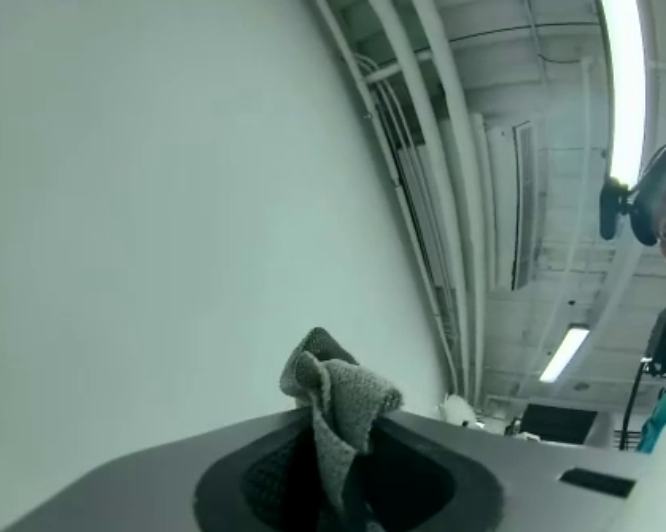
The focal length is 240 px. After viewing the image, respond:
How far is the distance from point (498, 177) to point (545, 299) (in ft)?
4.799

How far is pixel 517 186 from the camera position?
118.6cm

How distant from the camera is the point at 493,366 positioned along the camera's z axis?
2956mm

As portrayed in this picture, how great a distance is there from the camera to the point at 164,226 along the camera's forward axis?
0.515 metres

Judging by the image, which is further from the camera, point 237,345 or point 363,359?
point 363,359

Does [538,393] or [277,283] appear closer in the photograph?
[277,283]

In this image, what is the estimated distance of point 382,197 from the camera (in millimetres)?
1423

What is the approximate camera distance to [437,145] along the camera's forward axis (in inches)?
45.95

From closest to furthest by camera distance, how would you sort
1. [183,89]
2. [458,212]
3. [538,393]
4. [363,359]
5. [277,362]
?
[183,89] < [277,362] < [363,359] < [458,212] < [538,393]

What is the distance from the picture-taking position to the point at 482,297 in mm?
1767

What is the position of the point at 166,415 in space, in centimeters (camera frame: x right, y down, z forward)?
(-42.8, 36.8, 46.8)

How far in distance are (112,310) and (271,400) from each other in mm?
570

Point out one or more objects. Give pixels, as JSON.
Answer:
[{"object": "white wall", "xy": [116, 202]}, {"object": "grey cloth", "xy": [344, 426]}]

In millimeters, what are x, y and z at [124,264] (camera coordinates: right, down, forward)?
(-460, -15, 439)

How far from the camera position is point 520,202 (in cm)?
122.9

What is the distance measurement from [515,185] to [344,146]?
1.013m

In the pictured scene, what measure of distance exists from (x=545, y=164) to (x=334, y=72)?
53.80 inches

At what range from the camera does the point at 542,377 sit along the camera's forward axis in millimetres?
2056
